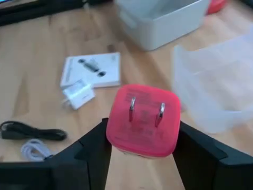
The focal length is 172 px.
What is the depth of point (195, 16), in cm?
38.0
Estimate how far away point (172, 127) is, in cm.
8.0
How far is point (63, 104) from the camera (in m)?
0.316
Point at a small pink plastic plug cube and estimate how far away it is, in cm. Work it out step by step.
Pixel: (144, 121)
Edge pixels: (110, 113), (179, 129)
Apparent span = sqrt((179 - 110)^2 + (129 - 113)^2) = 71 px
True span ≈ 3.3 cm
Distance = focal length * true span / apparent span = 172 * 3.3 / 71 = 8.0 cm
